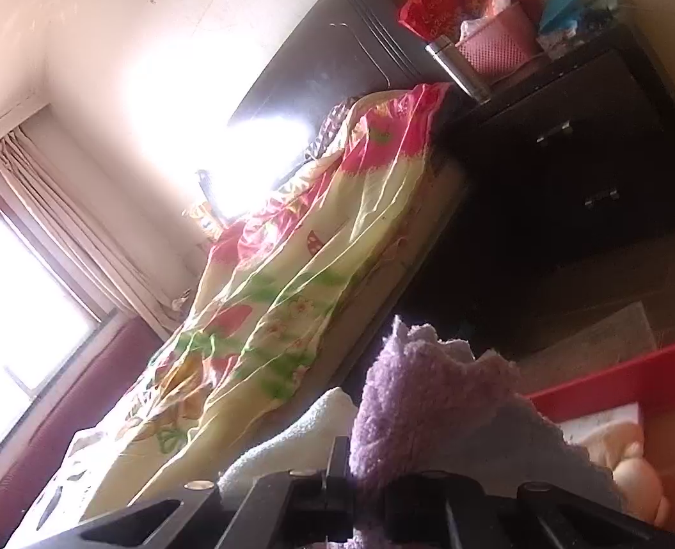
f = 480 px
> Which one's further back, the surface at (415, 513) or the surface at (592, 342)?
The surface at (592, 342).
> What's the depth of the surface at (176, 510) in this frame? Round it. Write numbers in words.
Seven centimetres.
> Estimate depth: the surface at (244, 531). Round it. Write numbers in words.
Seven centimetres.
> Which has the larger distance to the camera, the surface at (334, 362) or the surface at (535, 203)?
The surface at (535, 203).
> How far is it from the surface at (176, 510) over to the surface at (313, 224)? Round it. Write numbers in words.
One hundred nine centimetres.
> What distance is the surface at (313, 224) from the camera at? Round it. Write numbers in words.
One hundred fifteen centimetres.
